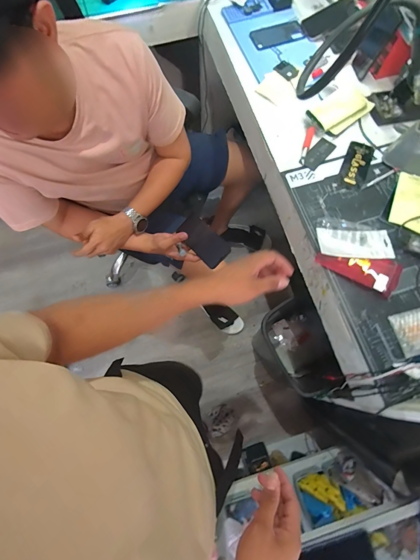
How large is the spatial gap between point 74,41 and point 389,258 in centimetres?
74.9

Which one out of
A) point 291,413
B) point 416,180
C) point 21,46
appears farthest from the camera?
point 291,413

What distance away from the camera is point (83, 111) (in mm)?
562

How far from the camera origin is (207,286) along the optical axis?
0.471 meters

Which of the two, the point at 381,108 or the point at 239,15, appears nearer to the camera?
the point at 381,108

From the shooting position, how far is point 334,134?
30.39 inches

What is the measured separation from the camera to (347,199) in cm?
74.4

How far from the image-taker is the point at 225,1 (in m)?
0.941

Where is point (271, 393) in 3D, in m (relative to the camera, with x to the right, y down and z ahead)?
(0.282, 0.520, 1.348)

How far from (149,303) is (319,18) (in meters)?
0.974

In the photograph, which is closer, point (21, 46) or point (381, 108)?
point (21, 46)

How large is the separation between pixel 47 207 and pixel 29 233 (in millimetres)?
1136

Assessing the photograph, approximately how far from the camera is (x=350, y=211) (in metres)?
0.734

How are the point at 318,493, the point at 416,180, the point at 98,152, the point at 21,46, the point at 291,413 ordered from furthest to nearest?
the point at 291,413 → the point at 318,493 → the point at 416,180 → the point at 98,152 → the point at 21,46

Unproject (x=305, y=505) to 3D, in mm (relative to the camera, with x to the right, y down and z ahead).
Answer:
(291, 687, 896)

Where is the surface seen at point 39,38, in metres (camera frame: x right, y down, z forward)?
(-0.199, -0.282, 0.344)

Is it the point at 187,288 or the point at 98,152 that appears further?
the point at 98,152

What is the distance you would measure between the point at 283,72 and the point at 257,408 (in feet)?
4.095

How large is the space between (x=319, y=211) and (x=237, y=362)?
2.858ft

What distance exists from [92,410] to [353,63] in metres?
1.033

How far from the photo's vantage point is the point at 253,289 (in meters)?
0.475

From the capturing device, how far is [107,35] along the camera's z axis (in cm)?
50.7

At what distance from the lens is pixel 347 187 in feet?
2.460
